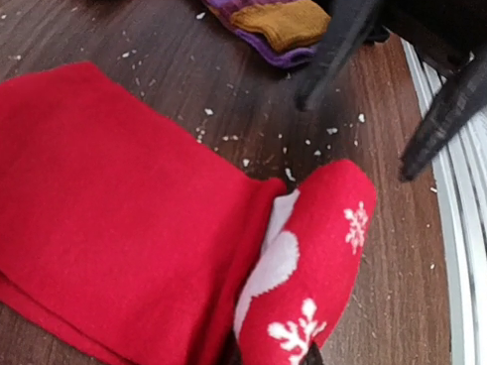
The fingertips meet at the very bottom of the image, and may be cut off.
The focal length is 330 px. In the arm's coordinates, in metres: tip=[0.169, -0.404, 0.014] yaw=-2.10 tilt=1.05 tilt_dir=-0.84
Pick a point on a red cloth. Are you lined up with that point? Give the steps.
Red cloth: pixel (91, 215)
Going straight down, the gripper lands at: (274, 355)
Gap right in the picture: about -0.061 m
Gap up in the picture: about 0.036 m
Picture right, in the arm's axes = (cos(yaw), sin(yaw)) = (cos(-2.10), sin(-2.10)) = (-0.505, -0.863)
Picture up, in the arm's axes = (-sin(yaw), cos(yaw)) = (0.863, -0.505)
Move = gap right * picture right + gap up * picture up = -0.061 * (-0.505, -0.863) + 0.036 * (0.863, -0.505) = (0.062, 0.034) m
Target = tip + move = (0.169, -0.404) + (0.062, 0.034) = (0.231, -0.370) m
Distance to move = sqrt(0.062^2 + 0.034^2) = 0.071 m
Lined up (within 0.02 m)? 0.071 >= 0.02, so no
